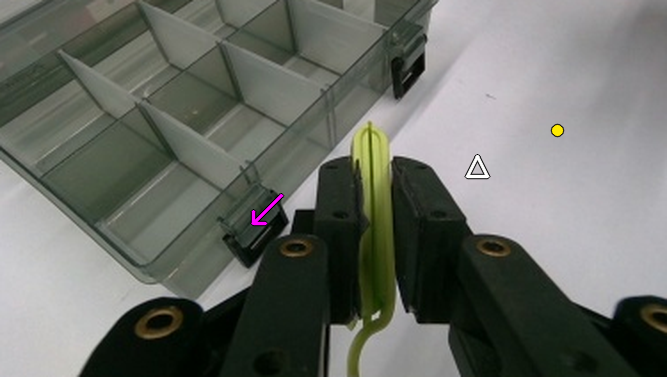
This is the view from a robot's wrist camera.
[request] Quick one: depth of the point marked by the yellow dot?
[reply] 195mm.
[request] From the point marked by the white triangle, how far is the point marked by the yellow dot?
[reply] 50mm.
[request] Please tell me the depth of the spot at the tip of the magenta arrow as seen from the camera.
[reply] 148mm.
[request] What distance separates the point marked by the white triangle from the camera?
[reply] 186mm.
